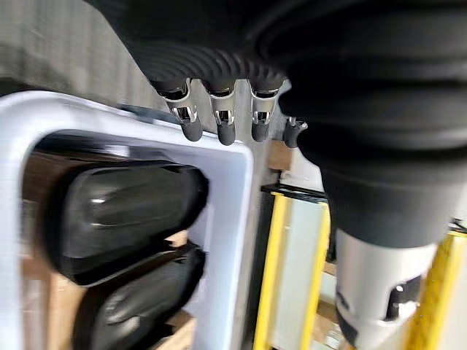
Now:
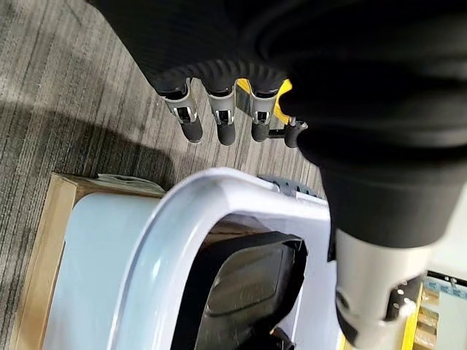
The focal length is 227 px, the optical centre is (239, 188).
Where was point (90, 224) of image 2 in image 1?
out of view
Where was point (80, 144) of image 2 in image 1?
out of view
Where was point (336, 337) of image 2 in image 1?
[237, 243]
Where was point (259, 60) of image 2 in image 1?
on the gripper
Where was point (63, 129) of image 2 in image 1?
out of view
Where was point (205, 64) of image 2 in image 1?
on the gripper
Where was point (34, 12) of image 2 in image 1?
out of view
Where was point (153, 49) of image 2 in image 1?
on the gripper
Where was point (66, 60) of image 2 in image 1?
out of view
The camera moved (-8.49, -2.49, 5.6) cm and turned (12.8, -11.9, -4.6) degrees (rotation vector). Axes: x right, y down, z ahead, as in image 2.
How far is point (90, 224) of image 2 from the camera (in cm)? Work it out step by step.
In image 1: out of view, so can't triangulate
Depth by eye ≈ 25.6 cm
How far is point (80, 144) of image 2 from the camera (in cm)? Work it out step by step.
In image 1: out of view, so can't triangulate
Depth by eye ≈ 44.9 cm
